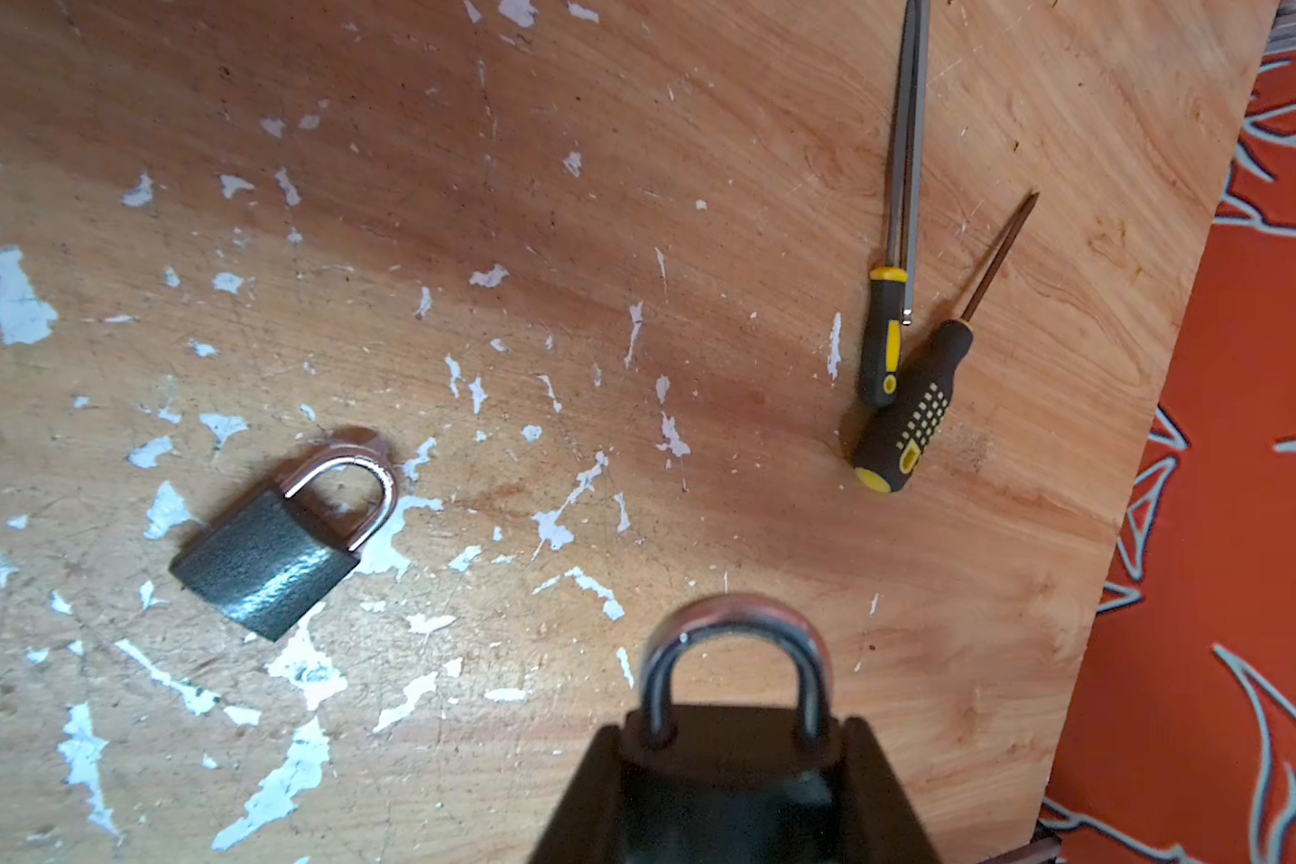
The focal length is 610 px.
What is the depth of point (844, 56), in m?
0.257
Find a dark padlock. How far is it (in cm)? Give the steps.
Position in the image: (263, 568)
Endpoints: (258, 493), (340, 581)
Span in pixels = sqrt((340 - 258)**2 + (581 - 493)**2) = 120 px
True span ~ 3.1 cm
Distance from the camera = focal length * true span / span in pixels = 610 * 3.1 / 120 = 15.8 cm
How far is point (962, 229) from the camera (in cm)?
32.2
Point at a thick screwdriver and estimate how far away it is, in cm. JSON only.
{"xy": [901, 429], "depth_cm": 28.4}
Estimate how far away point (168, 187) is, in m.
0.147
